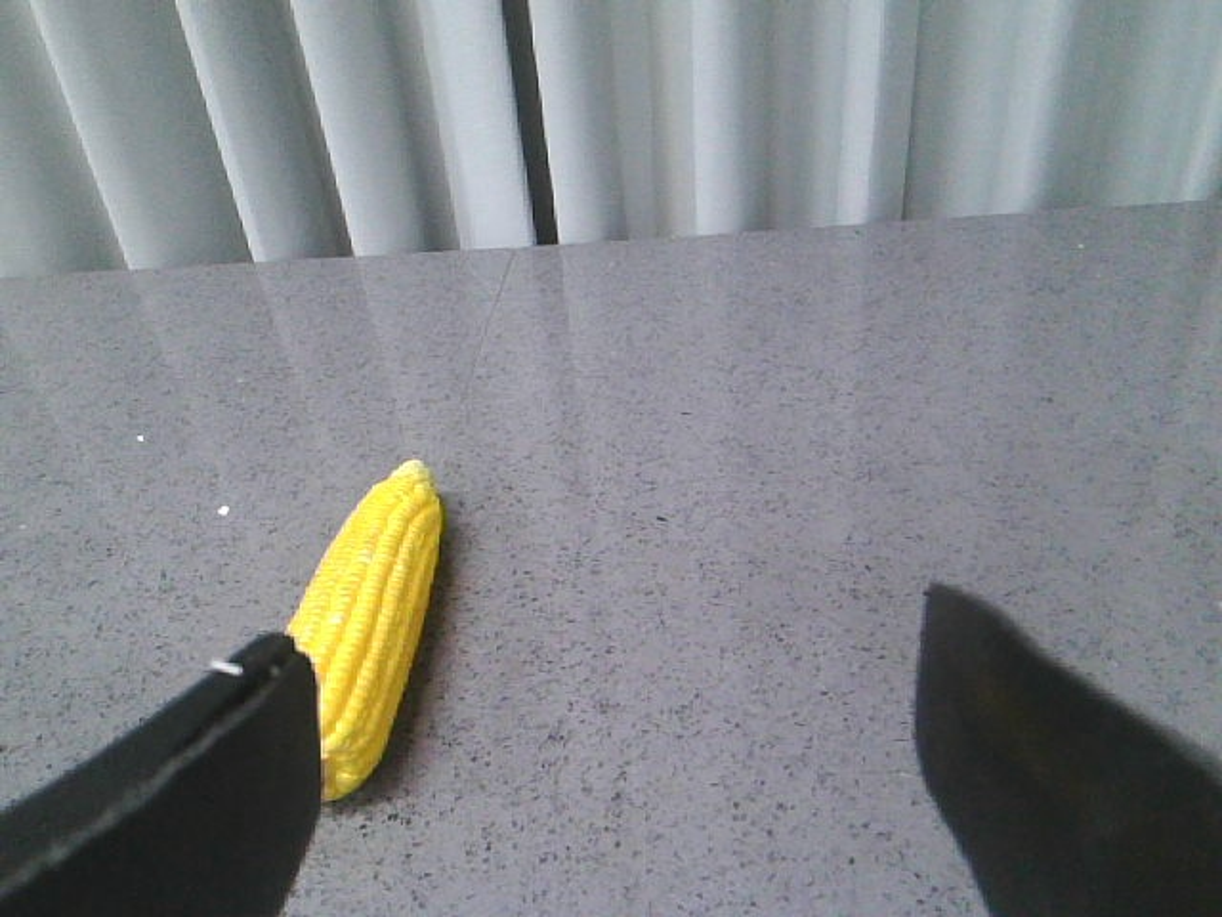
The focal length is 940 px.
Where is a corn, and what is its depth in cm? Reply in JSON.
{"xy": [358, 619], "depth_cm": 35.4}
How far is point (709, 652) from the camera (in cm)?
38.8
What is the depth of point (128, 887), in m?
0.075
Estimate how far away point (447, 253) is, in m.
0.766
